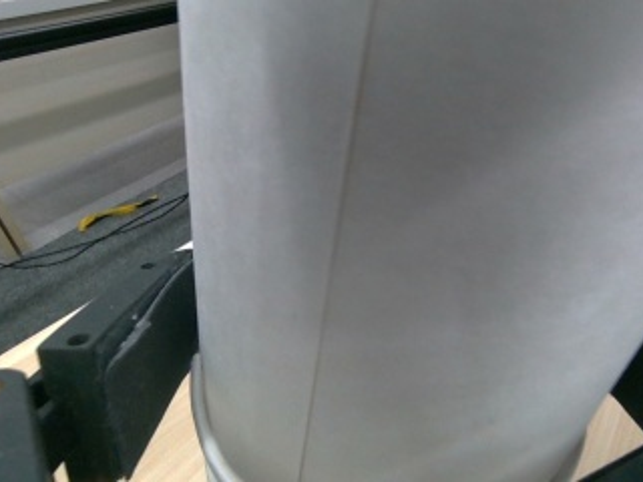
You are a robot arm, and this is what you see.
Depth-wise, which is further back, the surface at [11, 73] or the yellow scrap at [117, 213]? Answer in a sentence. Comparing the yellow scrap at [117, 213] and the surface at [11, 73], the more distant object is the yellow scrap at [117, 213].
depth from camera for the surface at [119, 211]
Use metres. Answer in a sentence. From the viewpoint of this photo, the surface at [119, 211] is 1.646 m away.
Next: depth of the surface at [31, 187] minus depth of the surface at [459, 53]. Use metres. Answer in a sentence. Behind the surface at [459, 53], at a greater camera distance, sits the surface at [31, 187], by 1.558 m.
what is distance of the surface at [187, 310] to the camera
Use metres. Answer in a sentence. The camera depth at the surface at [187, 310] is 0.087 m.
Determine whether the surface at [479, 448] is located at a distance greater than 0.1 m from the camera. No.
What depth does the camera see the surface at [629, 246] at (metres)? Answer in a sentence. The surface at [629, 246] is at a depth of 0.046 m.
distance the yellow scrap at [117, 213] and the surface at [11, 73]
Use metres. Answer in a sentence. The yellow scrap at [117, 213] and the surface at [11, 73] sit about 0.561 m from each other.
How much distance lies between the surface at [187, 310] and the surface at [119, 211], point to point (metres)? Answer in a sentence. Measured in 3D, the distance from the surface at [187, 310] to the surface at [119, 211] is 1.721 m.
